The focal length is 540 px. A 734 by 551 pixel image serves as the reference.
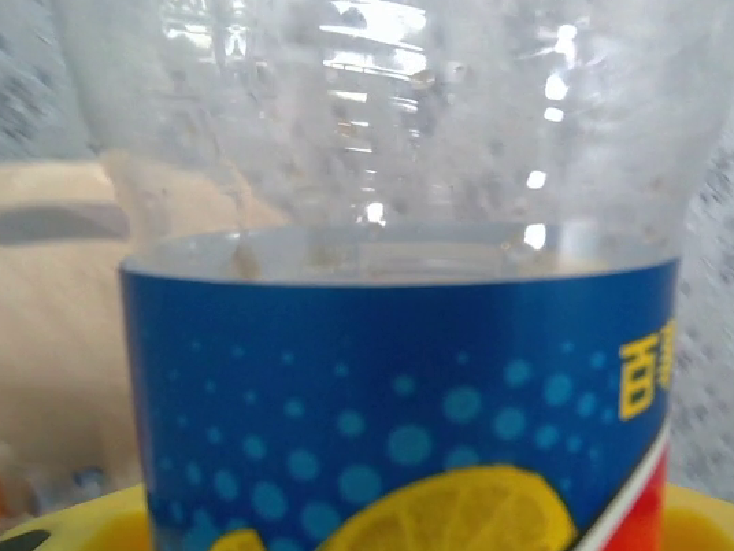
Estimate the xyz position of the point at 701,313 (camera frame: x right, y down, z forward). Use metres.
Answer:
(0.300, 0.034, 0.460)

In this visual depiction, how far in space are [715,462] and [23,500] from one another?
0.663 metres

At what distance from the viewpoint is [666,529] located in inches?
2.72

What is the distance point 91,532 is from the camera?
0.217 feet

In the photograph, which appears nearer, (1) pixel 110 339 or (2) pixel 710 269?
(1) pixel 110 339

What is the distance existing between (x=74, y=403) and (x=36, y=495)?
0.222 ft

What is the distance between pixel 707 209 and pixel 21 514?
551mm

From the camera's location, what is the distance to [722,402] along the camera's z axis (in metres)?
0.522

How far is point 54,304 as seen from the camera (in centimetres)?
37.5

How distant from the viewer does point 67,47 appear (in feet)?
1.192

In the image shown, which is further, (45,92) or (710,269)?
(710,269)

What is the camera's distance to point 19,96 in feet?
1.296

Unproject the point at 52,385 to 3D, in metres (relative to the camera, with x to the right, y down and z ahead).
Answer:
(-0.228, 0.080, 0.401)

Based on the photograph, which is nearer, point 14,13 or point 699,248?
point 14,13

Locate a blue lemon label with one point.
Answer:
(393, 400)

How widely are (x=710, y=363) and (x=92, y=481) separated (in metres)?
0.553

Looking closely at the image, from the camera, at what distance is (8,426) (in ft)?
1.290

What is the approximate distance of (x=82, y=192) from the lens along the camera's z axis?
346mm
